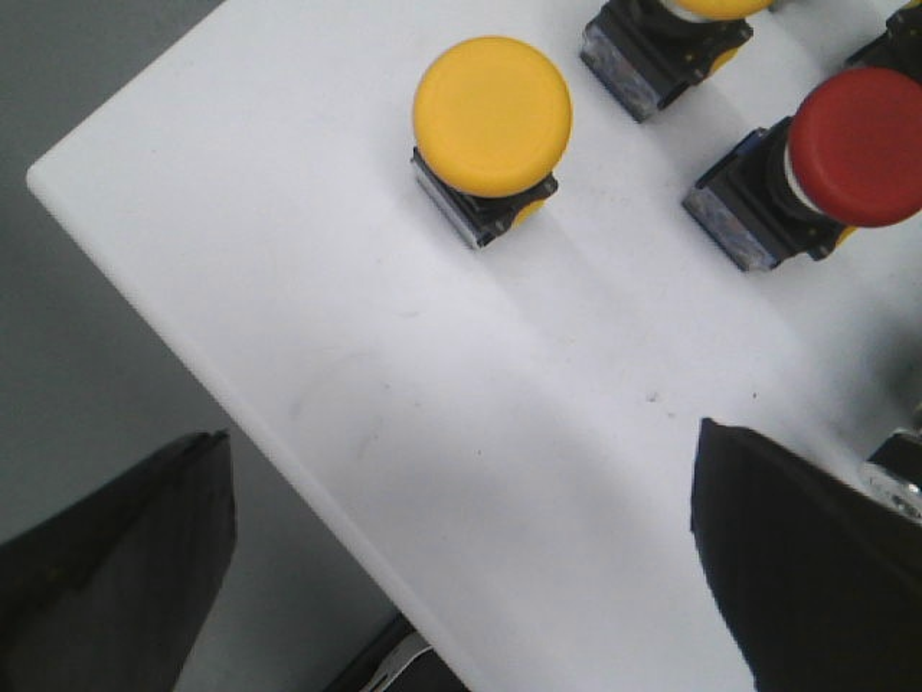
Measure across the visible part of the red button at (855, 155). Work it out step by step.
Real span: about 3.7 cm
Opposite edges: (855, 69), (855, 225)
Span in pixels = 225 - 69 = 156 px
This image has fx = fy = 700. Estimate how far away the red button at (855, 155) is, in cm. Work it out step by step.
Distance from the camera = focal length * real span / span in pixels = 700 * 3.7 / 156 = 16.6 cm
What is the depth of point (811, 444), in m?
0.237
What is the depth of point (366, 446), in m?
0.233
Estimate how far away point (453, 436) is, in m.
0.234
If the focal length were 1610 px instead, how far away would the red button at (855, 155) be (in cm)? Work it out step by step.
Distance from the camera = focal length * real span / span in pixels = 1610 * 3.7 / 156 = 38.2 cm
